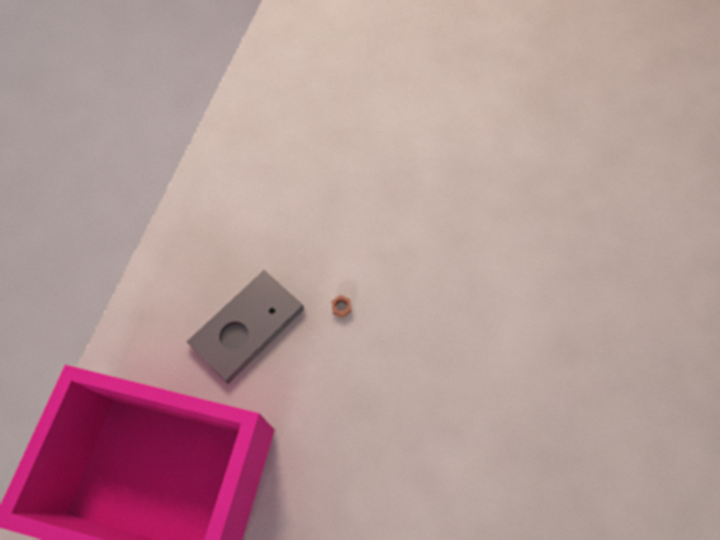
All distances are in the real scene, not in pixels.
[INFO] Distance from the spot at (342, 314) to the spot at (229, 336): 7.6 centimeters
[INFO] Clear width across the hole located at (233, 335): 1.9 centimeters
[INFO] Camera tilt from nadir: 24 deg
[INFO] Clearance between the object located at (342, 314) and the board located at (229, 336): 1.9 centimeters
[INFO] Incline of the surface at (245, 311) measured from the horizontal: 0 deg
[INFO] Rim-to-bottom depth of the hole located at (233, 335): 0.5 centimeters
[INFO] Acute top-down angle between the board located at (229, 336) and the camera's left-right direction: 47 deg
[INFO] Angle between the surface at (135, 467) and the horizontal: 0 deg
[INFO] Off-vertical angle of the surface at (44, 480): 0 deg
